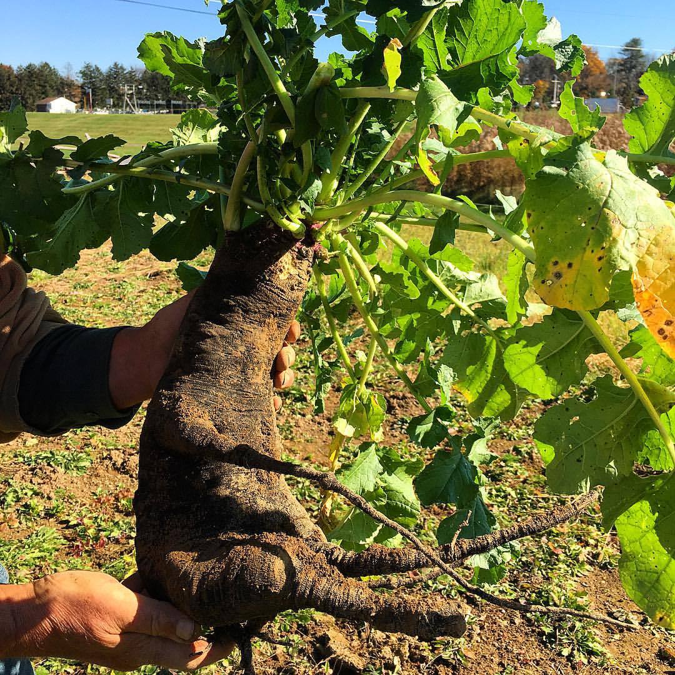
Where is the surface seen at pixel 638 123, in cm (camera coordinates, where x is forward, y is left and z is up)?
(122, -60, 43)

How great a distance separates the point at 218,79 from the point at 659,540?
1.43 m

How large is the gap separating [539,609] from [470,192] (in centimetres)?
1732

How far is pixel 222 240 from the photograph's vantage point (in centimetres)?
176

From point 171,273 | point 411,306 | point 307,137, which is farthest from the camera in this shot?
point 171,273

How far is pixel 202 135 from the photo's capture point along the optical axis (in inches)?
83.9

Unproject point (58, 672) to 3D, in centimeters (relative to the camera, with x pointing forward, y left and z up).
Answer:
(252, 115, -138)

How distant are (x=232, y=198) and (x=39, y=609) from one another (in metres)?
1.06

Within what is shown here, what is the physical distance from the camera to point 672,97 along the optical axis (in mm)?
1193

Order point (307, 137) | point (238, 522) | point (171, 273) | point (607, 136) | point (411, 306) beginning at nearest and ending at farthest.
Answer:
point (307, 137), point (238, 522), point (411, 306), point (171, 273), point (607, 136)

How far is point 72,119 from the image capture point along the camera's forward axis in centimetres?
4331

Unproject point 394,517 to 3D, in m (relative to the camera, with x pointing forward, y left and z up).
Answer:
(1.92, -0.18, -0.56)

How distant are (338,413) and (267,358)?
1.54ft

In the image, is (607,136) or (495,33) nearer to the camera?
(495,33)

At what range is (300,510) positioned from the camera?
1.52 m

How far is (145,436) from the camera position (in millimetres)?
1521

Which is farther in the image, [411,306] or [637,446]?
[411,306]

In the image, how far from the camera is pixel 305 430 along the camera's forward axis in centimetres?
443

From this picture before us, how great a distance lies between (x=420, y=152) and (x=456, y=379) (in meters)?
0.87

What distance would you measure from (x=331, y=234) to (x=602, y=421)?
79 centimetres

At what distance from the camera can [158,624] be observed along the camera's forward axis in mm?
1393

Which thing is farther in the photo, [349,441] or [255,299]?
[349,441]

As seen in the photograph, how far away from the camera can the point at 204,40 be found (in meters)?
1.83
